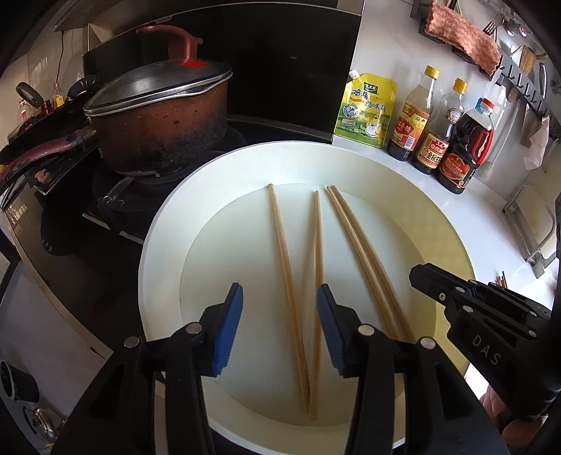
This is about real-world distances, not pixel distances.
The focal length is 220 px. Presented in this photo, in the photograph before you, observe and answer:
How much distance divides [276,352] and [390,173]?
0.751 feet

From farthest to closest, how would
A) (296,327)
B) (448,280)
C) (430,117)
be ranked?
1. (430,117)
2. (296,327)
3. (448,280)

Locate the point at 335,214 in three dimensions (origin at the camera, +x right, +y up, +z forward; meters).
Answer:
(0.064, 0.024, 0.242)

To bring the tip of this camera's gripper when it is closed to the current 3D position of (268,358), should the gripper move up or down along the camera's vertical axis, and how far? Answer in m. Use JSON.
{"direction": "down", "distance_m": 0.058}

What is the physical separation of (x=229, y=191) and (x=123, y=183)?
130 millimetres

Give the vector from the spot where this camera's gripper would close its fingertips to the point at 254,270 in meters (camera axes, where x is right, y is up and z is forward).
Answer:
(-0.022, 0.004, 0.057)

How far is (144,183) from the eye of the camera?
22.3cm

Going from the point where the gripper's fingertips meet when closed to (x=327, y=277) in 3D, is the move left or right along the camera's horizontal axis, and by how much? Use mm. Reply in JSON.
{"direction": "right", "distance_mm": 44}

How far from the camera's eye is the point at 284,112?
0.417m

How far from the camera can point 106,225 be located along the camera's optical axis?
0.221 meters

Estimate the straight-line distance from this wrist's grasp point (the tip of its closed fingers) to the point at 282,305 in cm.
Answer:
4.6

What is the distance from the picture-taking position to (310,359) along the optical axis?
0.143 m

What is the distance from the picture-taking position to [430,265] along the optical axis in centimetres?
14.0

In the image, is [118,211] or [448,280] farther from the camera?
[118,211]

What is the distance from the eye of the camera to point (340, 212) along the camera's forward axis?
0.787 ft

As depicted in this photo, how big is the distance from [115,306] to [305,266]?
200mm

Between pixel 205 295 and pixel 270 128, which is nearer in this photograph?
pixel 205 295

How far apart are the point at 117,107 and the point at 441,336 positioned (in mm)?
375

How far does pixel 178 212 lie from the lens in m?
0.165

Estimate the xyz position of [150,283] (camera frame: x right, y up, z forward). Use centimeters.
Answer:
(-8.1, -3.1, 11.5)

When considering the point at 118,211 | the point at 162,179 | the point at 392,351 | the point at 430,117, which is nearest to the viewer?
the point at 392,351

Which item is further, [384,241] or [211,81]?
[384,241]

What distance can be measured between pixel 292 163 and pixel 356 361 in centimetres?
22.4

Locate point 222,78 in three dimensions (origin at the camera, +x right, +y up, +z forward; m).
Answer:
(-0.060, 0.163, 0.174)

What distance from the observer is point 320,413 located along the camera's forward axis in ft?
0.376

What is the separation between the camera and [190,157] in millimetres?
214

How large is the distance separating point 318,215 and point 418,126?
35.2 centimetres
